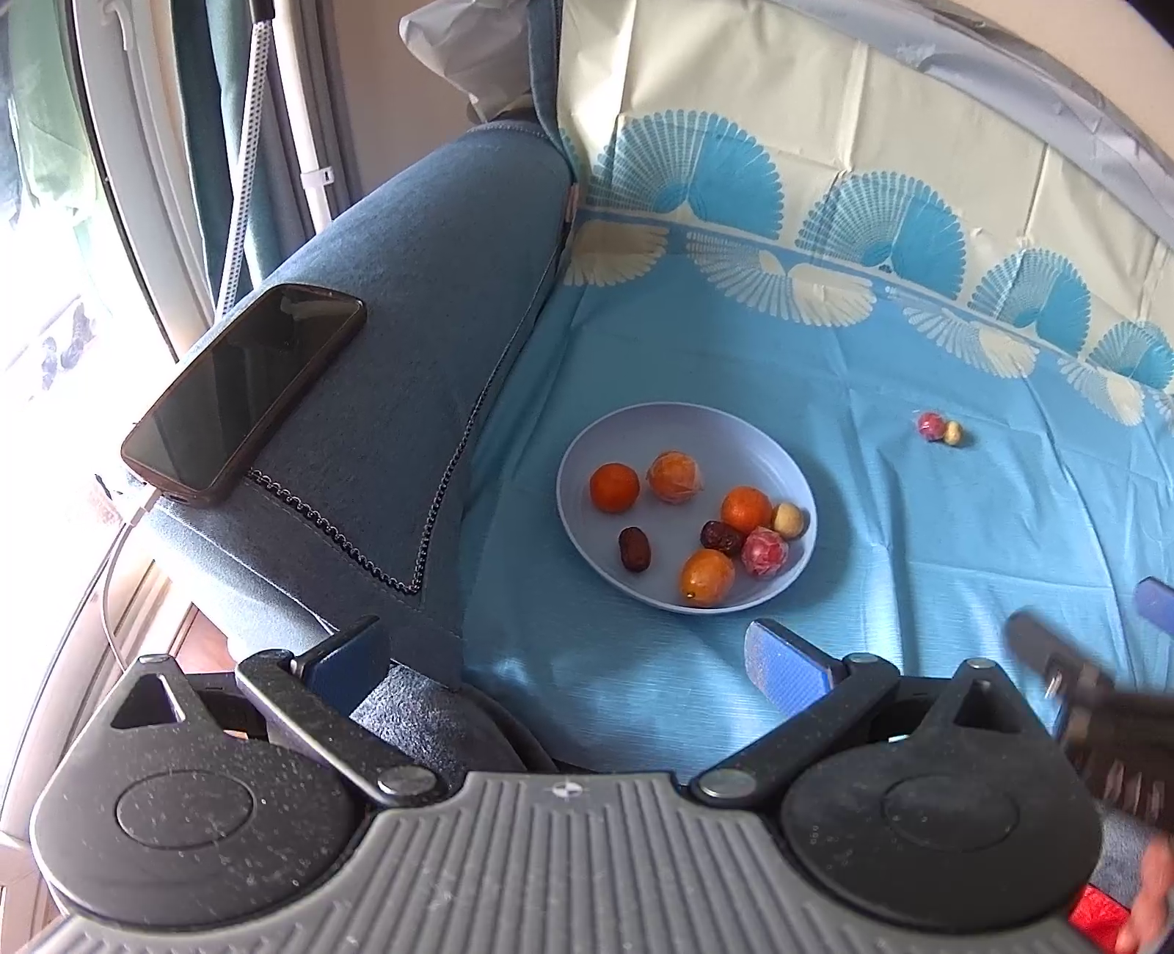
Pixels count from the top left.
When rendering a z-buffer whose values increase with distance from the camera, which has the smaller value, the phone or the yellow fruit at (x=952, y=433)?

the phone

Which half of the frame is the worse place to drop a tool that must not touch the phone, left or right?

left

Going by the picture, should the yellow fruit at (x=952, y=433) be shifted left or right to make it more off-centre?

right

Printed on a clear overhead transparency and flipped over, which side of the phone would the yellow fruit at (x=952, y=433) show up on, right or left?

left

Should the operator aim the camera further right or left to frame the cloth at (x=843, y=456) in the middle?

right

